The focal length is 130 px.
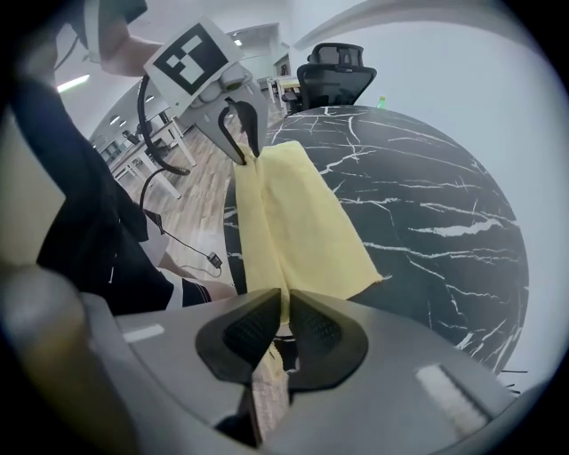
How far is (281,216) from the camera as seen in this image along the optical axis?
5.98 inches

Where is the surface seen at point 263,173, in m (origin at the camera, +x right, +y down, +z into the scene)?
(-0.035, -0.076, 0.193)

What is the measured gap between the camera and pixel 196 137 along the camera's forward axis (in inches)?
102.60

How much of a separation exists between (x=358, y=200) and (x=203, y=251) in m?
1.139

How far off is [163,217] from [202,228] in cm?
76.8

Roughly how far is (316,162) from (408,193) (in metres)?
0.149

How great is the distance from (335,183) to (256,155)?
0.445ft

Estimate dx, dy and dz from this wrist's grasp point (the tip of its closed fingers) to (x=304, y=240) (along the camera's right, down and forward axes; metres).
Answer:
(0.025, -0.036, 0.032)

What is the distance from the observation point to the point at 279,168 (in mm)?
194

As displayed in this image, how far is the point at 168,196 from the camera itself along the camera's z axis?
146.1 centimetres

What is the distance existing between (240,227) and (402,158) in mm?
300

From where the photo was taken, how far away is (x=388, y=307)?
0.091 metres

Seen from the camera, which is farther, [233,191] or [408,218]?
[233,191]

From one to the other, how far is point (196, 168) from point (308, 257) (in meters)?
2.237

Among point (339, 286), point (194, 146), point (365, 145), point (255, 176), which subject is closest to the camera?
point (339, 286)

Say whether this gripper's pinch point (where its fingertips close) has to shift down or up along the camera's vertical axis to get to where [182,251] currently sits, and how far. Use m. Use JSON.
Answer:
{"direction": "down", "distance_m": 0.183}

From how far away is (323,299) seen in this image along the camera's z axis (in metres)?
0.086

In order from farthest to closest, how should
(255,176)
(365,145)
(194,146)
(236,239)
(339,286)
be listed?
1. (194,146)
2. (365,145)
3. (255,176)
4. (236,239)
5. (339,286)

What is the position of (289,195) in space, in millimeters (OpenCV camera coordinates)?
(3, -35, 163)

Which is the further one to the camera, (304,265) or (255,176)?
(255,176)

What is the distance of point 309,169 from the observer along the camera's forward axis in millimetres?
191

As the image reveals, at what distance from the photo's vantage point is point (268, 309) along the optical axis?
0.295 ft

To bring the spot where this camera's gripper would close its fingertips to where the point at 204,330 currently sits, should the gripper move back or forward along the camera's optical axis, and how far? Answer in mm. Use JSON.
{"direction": "back", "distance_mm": 62}

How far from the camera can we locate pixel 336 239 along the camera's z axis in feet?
0.453

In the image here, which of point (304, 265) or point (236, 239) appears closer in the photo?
point (304, 265)

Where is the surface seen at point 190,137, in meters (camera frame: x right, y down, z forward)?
(-2.572, -2.322, 2.748)

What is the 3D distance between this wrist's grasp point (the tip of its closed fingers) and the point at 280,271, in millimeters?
20
